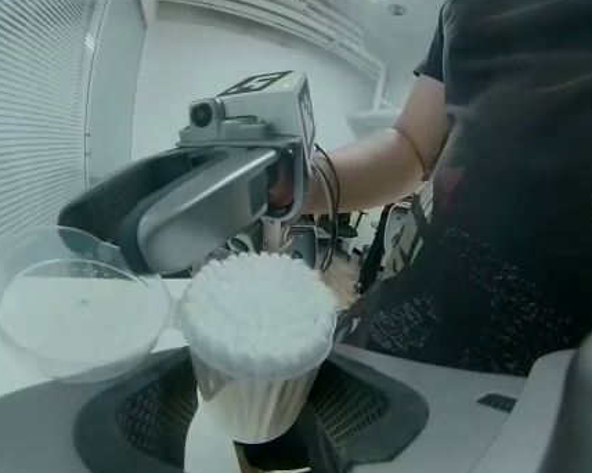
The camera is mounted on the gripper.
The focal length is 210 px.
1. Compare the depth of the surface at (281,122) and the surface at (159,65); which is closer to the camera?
It looks like the surface at (281,122) is nearer.
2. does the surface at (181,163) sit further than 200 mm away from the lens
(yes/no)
no
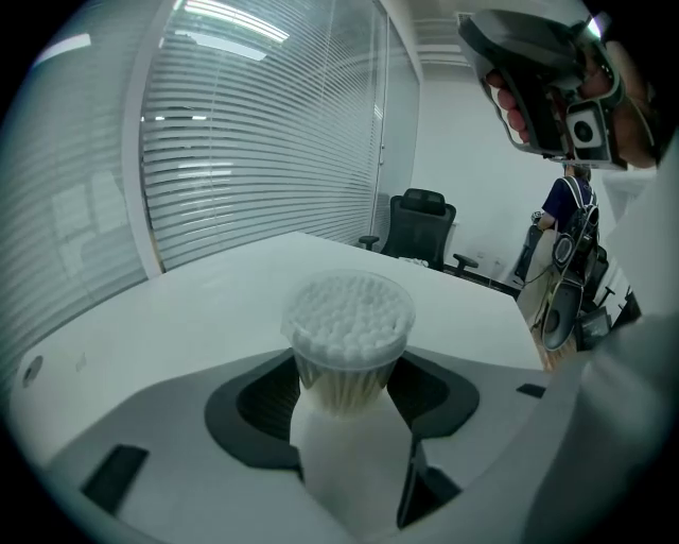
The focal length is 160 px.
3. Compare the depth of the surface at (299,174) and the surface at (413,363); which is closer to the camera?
It looks like the surface at (413,363) is nearer.
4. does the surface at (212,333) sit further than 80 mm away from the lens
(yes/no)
yes
